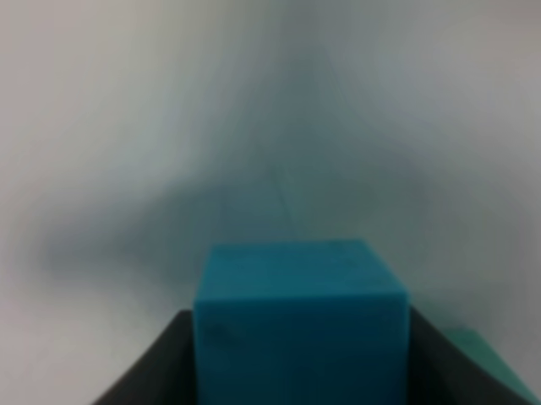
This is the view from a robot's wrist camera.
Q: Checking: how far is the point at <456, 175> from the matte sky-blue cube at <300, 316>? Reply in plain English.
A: About 0.074 meters.
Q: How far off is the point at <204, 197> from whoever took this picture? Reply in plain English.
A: Maybe 0.149 meters.
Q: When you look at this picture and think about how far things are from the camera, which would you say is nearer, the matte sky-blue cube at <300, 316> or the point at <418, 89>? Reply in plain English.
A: That's the matte sky-blue cube at <300, 316>.
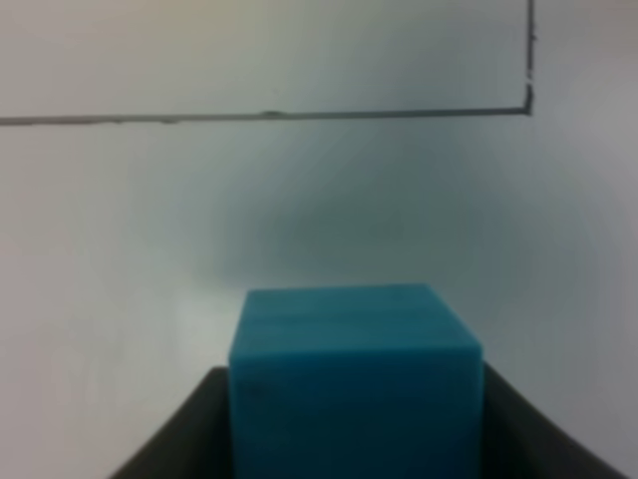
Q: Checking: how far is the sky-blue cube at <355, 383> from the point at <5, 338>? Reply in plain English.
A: About 0.180 meters.
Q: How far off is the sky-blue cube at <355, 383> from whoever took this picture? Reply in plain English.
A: Maybe 0.100 meters.
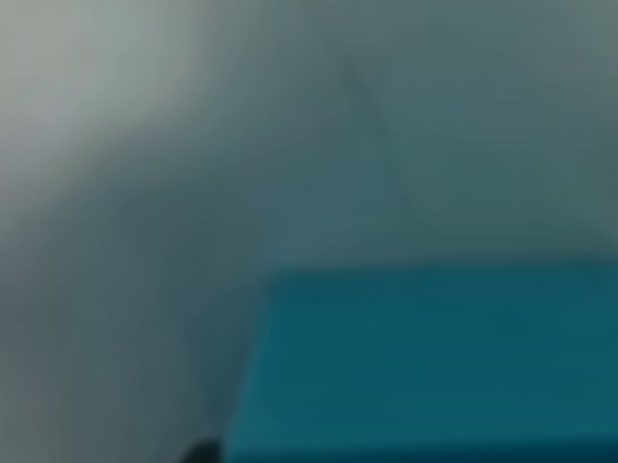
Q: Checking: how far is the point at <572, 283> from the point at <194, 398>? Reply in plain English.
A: About 0.040 meters.
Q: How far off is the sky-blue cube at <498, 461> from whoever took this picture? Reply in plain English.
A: Maybe 0.101 meters.
